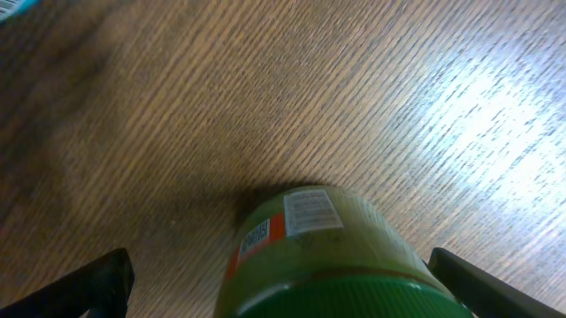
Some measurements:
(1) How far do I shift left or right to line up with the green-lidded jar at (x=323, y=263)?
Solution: right 10 mm
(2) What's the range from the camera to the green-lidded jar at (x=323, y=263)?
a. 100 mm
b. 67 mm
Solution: b. 67 mm
